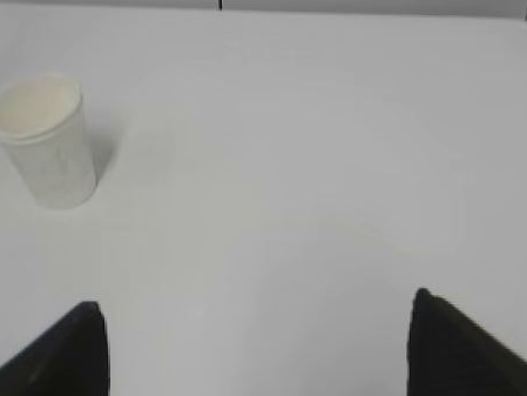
<question>Exercise: find the lateral displacement from the fingertips to the cup at <42, 139>. Reply in plain English.</question>
<answer>The horizontal offset in the image from the tool tip to the cup at <42, 139> is 15.2 centimeters to the left.</answer>
<question>Is the cup at <42, 139> still farther away than 44 centimeters along the line the tool tip is pointing? Yes or no?</question>
<answer>no</answer>
